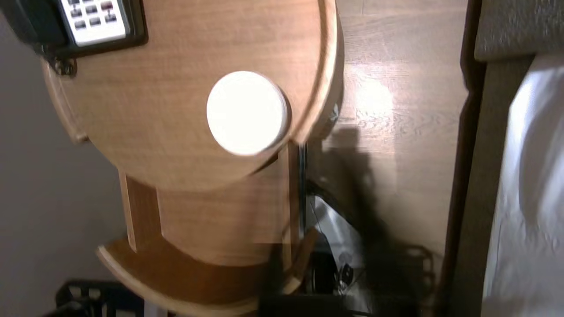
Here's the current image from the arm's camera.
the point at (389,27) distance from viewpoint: 30.2 inches
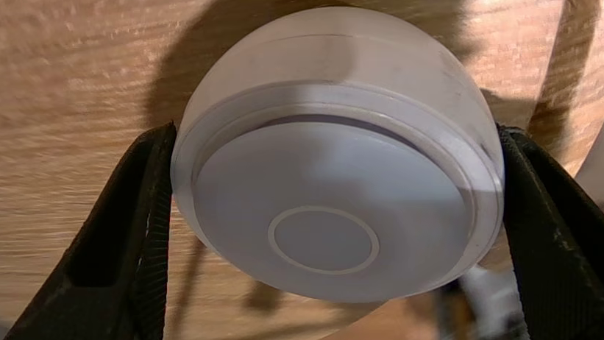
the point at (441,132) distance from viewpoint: 3.5 inches
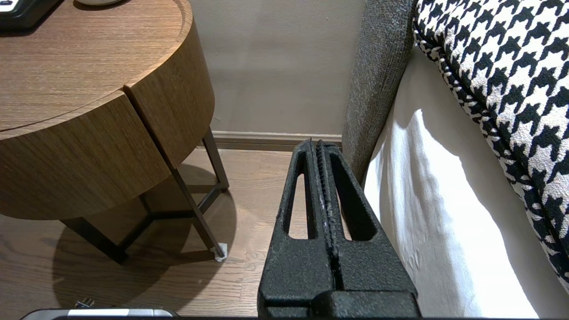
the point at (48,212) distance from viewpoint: 13.9 inches
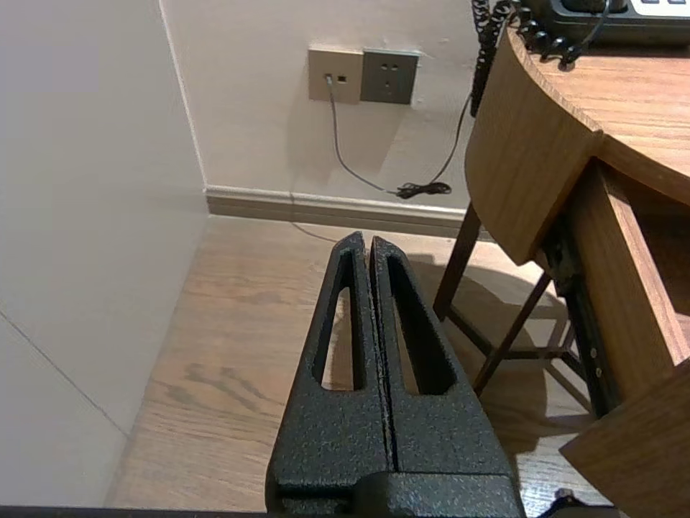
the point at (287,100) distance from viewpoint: 31.0 inches
